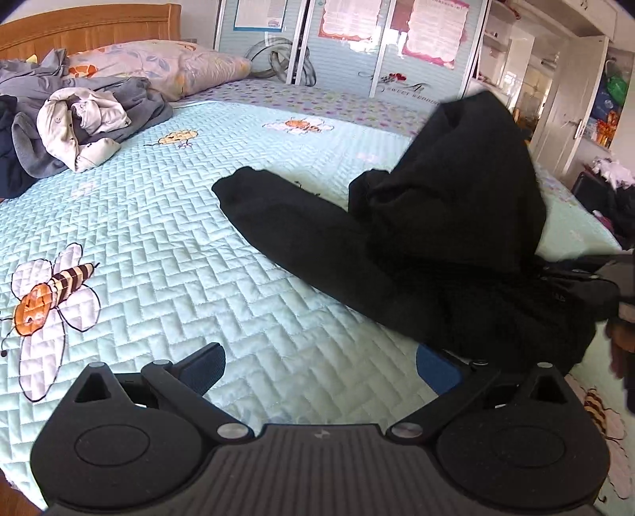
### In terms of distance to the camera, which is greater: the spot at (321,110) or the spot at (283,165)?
The spot at (321,110)

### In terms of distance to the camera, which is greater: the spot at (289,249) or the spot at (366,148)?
The spot at (366,148)

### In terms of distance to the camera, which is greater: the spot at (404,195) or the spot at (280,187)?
The spot at (280,187)

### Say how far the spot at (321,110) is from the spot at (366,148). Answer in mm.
403 mm

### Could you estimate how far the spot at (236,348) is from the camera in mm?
221 mm

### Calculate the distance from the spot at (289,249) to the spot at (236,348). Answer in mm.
114 mm

